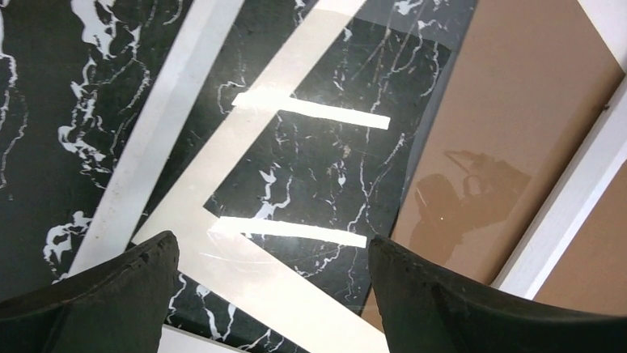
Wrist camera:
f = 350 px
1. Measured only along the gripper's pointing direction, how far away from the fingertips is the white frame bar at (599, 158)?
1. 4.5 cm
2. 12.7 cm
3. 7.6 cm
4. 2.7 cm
2
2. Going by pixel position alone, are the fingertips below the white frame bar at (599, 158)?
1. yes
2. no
1
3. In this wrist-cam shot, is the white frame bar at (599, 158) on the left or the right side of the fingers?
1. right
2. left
1
